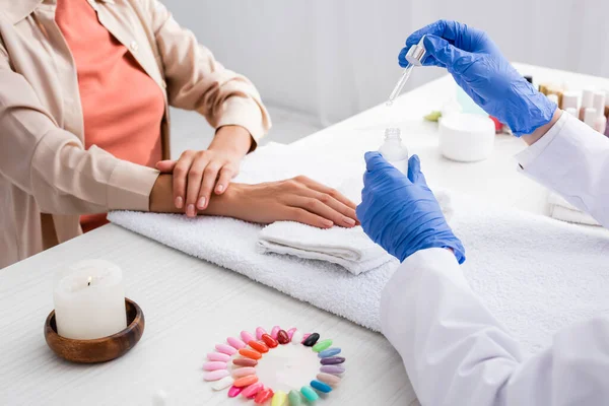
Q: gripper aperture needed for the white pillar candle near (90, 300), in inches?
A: It measures about 2.9 in.
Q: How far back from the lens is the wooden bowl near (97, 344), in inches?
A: Depth: 40.8 in.
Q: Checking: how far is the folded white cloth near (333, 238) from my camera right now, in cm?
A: 118.3 cm or so.
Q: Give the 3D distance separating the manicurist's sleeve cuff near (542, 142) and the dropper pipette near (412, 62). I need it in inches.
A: About 7.5 in, straight-line.
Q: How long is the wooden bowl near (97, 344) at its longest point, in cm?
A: It's about 9.5 cm long.
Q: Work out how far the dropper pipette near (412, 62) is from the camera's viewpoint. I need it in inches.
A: Estimated at 48.3 in.
